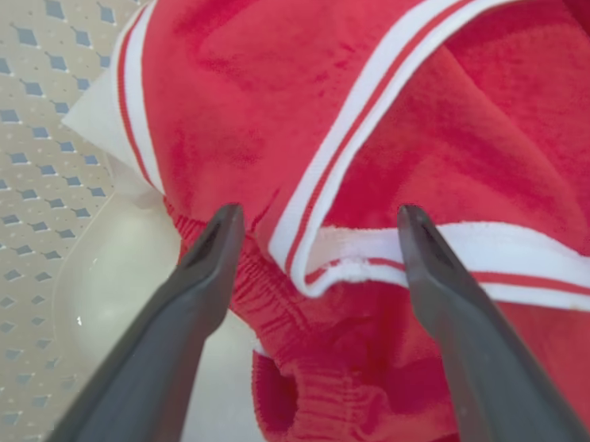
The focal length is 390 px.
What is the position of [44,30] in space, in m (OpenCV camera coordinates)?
(-0.076, -0.058, 0.113)

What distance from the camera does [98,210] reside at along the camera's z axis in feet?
0.582

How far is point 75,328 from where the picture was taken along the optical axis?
0.188 meters

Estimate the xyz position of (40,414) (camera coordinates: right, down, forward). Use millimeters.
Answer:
(-104, 79, 162)

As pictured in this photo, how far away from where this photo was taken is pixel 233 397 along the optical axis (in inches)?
7.84

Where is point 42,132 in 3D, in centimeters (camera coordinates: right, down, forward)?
(-8.8, -3.1, 13.4)

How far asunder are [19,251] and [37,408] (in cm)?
6.6

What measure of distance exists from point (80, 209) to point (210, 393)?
4.24 inches

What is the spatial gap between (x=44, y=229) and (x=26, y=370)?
60 millimetres

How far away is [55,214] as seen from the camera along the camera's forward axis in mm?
158

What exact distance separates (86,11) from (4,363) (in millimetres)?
137

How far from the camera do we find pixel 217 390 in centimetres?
19.8

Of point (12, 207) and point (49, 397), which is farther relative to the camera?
point (49, 397)

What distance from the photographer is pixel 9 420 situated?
149 mm

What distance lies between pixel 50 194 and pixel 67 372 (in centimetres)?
8.5

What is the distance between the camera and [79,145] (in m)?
0.150

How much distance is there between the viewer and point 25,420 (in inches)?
6.10

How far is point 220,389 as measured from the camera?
19.9cm

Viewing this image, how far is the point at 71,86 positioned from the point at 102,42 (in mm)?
19
